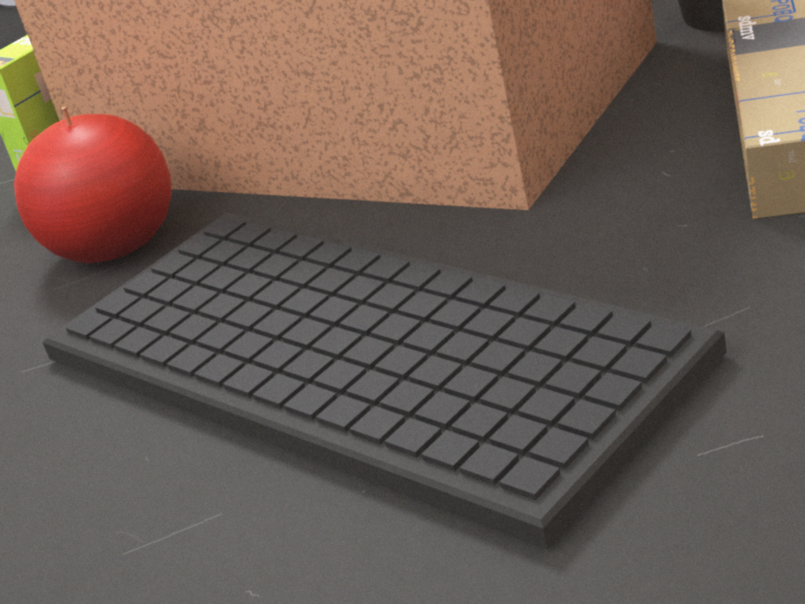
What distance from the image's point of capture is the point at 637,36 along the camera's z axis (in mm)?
838

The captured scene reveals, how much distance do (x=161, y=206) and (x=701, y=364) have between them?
0.32 meters

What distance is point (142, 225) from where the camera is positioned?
0.75m

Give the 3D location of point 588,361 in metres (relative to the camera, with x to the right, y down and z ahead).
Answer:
(0.075, 0.024, 0.577)

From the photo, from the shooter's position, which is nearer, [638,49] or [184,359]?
[184,359]

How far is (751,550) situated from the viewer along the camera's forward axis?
0.49 metres

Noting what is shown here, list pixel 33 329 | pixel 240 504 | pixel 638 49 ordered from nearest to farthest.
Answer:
pixel 240 504
pixel 33 329
pixel 638 49

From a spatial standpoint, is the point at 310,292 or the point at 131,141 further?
the point at 131,141

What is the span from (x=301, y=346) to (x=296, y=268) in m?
0.07

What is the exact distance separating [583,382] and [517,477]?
0.196 feet

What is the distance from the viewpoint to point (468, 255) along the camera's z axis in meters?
0.70

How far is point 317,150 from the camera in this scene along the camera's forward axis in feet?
2.53

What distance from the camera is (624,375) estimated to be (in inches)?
22.33

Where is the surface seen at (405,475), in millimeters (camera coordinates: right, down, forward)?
(1, 67, 548)

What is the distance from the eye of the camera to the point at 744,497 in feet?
1.69

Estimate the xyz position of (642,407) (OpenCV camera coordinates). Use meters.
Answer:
(0.092, 0.041, 0.549)

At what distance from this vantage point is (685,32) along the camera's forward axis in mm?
870

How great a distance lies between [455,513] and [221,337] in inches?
6.59

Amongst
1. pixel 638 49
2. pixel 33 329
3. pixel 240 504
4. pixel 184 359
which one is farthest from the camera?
pixel 638 49

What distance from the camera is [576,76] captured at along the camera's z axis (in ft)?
2.51

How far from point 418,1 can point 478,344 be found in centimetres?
18.4

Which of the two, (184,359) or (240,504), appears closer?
(240,504)

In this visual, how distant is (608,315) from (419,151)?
0.18m
